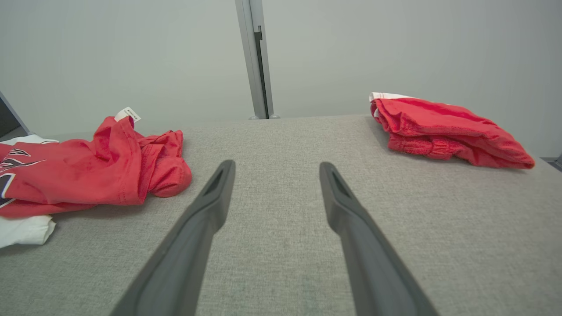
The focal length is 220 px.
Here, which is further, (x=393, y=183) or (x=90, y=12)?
(x=90, y=12)

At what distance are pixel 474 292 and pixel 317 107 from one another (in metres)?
0.583

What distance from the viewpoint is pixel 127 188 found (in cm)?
20.5

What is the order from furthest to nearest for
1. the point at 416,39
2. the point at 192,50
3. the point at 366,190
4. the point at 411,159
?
the point at 192,50, the point at 416,39, the point at 411,159, the point at 366,190

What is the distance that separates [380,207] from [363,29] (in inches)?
20.22

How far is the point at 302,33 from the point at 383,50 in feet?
0.725

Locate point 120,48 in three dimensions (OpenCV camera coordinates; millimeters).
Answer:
(-467, -313, 618)

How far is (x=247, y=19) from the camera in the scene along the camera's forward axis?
55.4 cm

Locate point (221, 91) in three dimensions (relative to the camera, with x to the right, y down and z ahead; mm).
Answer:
(-179, -199, 664)

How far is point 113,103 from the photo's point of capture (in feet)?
2.381

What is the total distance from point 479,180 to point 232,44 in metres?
0.601

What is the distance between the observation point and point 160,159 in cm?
24.7

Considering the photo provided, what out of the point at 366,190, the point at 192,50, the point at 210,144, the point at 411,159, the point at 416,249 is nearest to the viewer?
the point at 416,249

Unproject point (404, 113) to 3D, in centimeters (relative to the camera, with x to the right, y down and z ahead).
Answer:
(14.5, -4.8, 24.6)

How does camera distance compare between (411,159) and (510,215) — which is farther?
(411,159)

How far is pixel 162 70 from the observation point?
643 mm

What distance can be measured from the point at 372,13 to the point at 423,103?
33.0 cm

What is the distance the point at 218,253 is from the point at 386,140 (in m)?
0.256

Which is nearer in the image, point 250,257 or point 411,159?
point 250,257

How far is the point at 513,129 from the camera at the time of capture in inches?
25.15

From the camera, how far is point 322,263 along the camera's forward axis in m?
0.163

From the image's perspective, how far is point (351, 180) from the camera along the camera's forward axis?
234 millimetres

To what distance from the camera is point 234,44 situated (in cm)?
58.7
